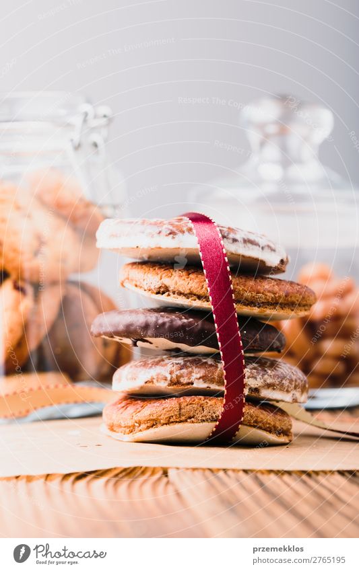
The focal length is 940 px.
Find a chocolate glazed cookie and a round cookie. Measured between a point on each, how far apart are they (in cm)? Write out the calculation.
Chocolate glazed cookie: at (181, 330), depth: about 35.5 cm
Round cookie: at (209, 378), depth: about 36.0 cm
Offset in the image plane: about 2.1 cm
Depth offset = 36.0 - 35.5 = 0.5 cm
Distance = sqrt(offset in the image plane^2 + depth offset^2) = sqrt(2.1^2 + 0.5^2) = 2.2 cm
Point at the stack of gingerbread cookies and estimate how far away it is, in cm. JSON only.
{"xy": [192, 338], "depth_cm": 35.7}
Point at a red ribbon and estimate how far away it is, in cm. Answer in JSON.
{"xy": [223, 325], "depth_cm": 35.1}
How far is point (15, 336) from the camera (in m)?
0.432
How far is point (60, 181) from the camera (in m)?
0.453
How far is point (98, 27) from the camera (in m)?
0.483
